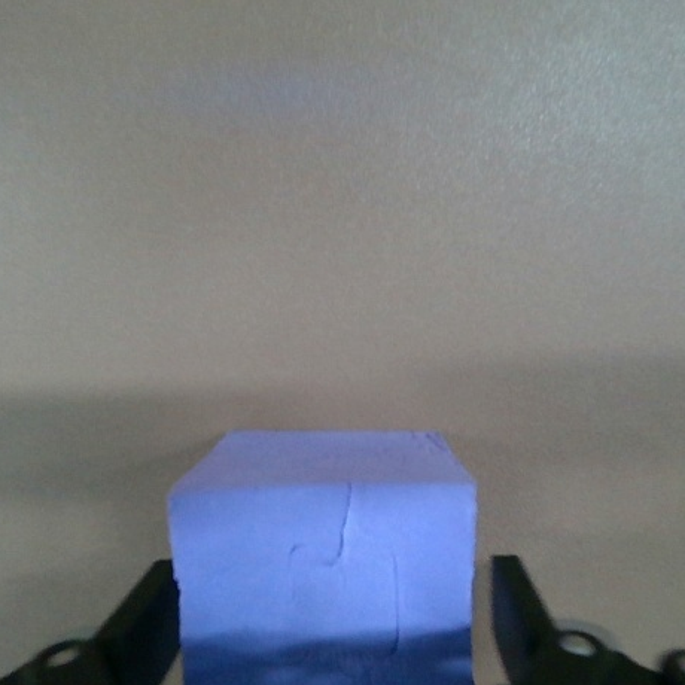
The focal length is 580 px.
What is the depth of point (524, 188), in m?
0.164
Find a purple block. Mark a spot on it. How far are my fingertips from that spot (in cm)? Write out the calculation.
Where the fingertips would meet: at (340, 569), depth ≈ 16.4 cm
Purple block: at (323, 544), depth ≈ 11.7 cm
Forward = object depth − fingertip depth = 11.7 − 16.4 = -4.7 cm
Right of the fingertips ≈ 0.0 cm
Down from the fingertips ≈ -2.2 cm
Straight-line distance = √(forward² + right² + down²) = √((-4.7)² + 0.0² + (-2.2)²) = 5.2 cm
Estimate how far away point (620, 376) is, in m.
0.173
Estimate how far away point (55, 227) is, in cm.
16.1
